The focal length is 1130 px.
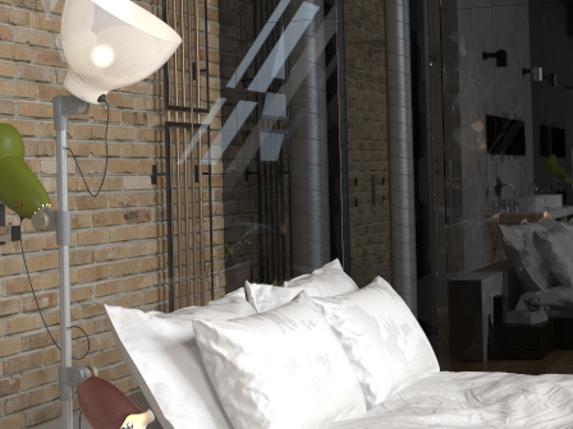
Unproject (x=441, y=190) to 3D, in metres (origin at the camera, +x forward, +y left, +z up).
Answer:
(5.91, -0.82, 0.12)

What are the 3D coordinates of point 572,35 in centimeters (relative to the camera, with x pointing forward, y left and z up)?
(560, -144, 91)

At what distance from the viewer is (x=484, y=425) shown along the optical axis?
3.41 metres

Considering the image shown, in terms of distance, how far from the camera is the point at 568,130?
5.63 m

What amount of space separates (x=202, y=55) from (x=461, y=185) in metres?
2.30

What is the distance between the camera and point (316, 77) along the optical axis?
16.1 feet

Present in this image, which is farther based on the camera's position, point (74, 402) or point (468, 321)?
point (468, 321)

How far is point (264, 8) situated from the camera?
4418mm

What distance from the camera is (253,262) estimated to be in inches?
170

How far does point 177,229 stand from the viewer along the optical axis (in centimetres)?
377

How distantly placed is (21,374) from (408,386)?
1.40 m

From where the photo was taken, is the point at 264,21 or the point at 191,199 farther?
the point at 264,21

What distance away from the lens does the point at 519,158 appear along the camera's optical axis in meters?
5.74

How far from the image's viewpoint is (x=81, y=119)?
129 inches

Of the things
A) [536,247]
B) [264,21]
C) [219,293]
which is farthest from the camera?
[536,247]

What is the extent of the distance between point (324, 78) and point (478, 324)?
1.68 metres

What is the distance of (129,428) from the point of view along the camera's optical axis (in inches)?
97.8

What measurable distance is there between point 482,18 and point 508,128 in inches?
23.2

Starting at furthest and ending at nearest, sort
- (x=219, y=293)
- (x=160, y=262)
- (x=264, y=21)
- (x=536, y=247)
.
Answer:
(x=536, y=247), (x=264, y=21), (x=219, y=293), (x=160, y=262)

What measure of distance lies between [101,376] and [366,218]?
292 cm

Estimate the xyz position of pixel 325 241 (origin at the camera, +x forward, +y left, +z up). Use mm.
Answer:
(4988, -173, -119)

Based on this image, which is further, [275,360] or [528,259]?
[528,259]

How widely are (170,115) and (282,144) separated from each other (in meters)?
0.90
